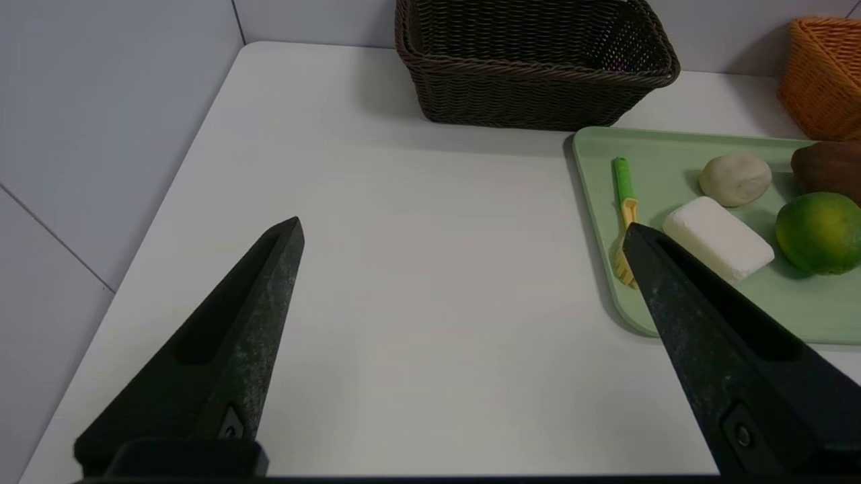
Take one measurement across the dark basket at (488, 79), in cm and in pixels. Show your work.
Real size ≈ 27.8 cm
Edge pixels: (406, 65), (679, 65)
Size in the image = 679 - 406 = 273 px
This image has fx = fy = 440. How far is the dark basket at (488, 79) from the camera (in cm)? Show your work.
Depth = focal length × real size / size in the image = 440 × 27.8 / 273 = 44.8 cm
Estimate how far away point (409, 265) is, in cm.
39.0
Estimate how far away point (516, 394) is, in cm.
32.6
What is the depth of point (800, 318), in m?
0.377
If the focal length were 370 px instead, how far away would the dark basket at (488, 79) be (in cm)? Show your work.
Depth = focal length × real size / size in the image = 370 × 27.8 / 273 = 37.7 cm
